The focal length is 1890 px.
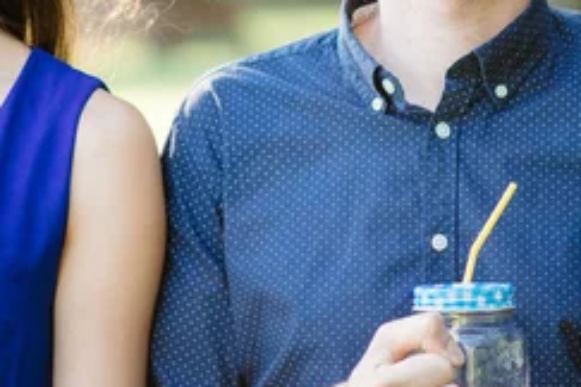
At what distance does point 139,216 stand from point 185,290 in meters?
0.15

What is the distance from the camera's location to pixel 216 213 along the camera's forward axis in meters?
3.37

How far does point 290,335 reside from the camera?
3.22 metres

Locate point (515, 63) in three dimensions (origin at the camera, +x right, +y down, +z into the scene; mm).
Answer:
(389, -226, 3286)

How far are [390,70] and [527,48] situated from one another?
0.24m

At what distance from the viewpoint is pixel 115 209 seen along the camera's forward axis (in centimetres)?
328

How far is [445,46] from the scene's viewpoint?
332cm

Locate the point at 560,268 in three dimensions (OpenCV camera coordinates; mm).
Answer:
(447, 124, 3159)

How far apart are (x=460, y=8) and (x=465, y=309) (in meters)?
0.80

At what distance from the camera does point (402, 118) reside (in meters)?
3.28

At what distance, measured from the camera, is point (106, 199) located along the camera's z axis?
3.28 meters

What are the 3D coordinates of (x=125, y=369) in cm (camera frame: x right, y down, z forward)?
(-28, 30, 327)

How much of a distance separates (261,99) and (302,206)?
236mm

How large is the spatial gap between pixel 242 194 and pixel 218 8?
18.6 m

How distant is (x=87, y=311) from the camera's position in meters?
3.25

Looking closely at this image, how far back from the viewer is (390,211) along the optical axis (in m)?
3.23

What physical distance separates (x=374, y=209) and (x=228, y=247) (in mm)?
280

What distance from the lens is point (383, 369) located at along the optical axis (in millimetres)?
2710
